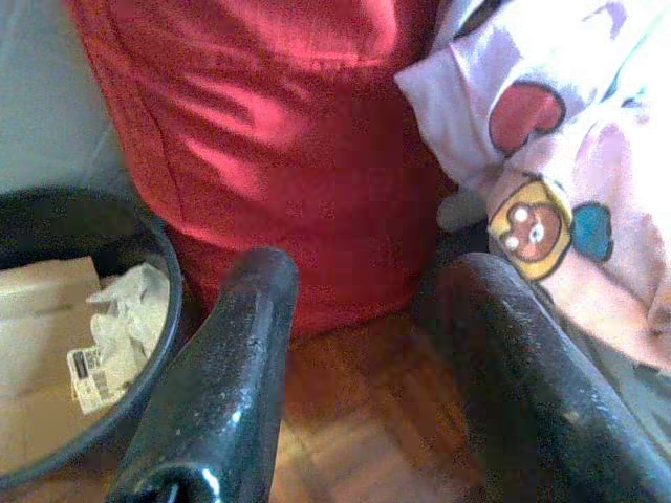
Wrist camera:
[request] Which lies at a shorter distance from the camera: the spot at pixel <69, 379> or the spot at pixel <607, 113>?
[1] the spot at pixel <607, 113>
[2] the spot at pixel <69, 379>
[reply] [1]
[request] Give the depth of the spot at pixel <546, 248> relative to the camera.
[1] 0.209 m
[2] 0.540 m
[3] 0.336 m
[4] 0.130 m
[reply] [3]
[request] For this image, determine the depth of the spot at pixel <223, 160>.
[1] 0.227 m
[2] 0.374 m
[reply] [2]
[request] Give me the depth of the spot at pixel <266, 135>.
[1] 0.172 m
[2] 0.781 m
[3] 0.366 m
[4] 0.081 m
[reply] [3]
[request] From where this photo was taken, how far away is the spot at pixel <633, 391>?
[1] 0.355 m
[2] 1.275 m
[3] 0.832 m
[4] 0.543 m
[reply] [1]
